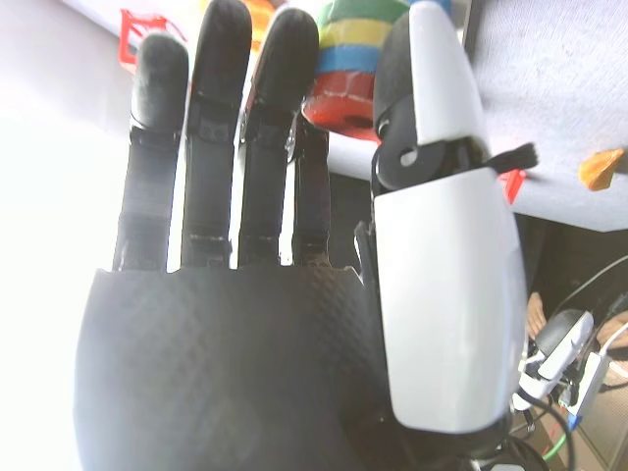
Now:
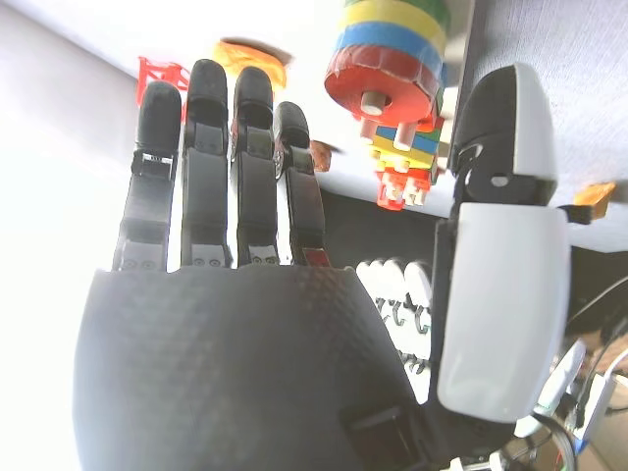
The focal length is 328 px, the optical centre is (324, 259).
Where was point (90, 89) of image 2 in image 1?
[69, 47]
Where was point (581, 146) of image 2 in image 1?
[592, 106]
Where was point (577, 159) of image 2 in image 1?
[586, 122]
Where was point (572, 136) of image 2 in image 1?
[584, 94]
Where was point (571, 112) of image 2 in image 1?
[586, 63]
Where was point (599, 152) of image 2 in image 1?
[610, 113]
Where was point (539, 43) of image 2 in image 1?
out of view
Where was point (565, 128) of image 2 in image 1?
[577, 84]
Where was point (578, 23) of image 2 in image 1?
out of view
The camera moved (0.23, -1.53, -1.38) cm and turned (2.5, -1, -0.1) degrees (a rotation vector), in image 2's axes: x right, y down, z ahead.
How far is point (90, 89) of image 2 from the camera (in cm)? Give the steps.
Match in image 1: (69, 47)
Lens distortion: too large to triangulate
Estimated depth ~ 32.8 cm
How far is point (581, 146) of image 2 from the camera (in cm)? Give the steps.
Match in image 1: (592, 106)
Lens distortion: too large to triangulate
Estimated depth ~ 26.1 cm
